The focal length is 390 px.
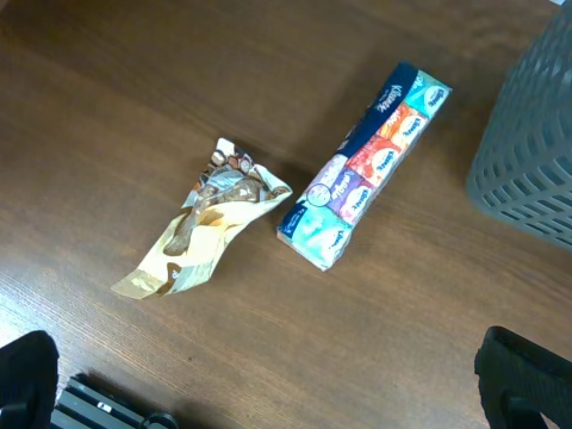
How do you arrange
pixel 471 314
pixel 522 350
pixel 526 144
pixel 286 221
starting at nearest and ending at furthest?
1. pixel 522 350
2. pixel 526 144
3. pixel 286 221
4. pixel 471 314

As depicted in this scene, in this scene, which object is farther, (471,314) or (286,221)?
(471,314)

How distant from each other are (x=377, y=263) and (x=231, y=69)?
321 millimetres

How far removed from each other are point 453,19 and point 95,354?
0.650 meters

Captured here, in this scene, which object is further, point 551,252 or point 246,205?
point 551,252

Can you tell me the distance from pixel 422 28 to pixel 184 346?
0.535m

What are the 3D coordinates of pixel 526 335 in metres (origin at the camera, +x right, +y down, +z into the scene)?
(0.290, 0.146, 0.463)

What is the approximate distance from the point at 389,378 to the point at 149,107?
0.450 metres

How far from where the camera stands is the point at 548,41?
390 mm

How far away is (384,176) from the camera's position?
0.439m

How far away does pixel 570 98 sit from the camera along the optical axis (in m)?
0.279

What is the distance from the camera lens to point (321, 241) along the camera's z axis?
41.7cm

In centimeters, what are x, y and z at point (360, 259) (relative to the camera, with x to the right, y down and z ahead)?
(9.1, 5.5, 47.5)

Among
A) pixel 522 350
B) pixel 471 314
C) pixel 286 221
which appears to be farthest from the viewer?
pixel 471 314

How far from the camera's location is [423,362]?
1.479 feet

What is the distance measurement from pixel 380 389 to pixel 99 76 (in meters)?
0.531

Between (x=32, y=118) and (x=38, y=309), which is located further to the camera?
(x=32, y=118)

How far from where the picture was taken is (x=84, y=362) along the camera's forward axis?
0.436 meters

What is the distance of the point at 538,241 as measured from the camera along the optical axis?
1.605 feet

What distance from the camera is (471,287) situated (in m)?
0.473

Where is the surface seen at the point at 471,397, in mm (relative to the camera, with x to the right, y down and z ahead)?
(215, 212, 445)

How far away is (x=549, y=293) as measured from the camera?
47.5 centimetres

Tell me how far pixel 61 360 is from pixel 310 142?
0.394m
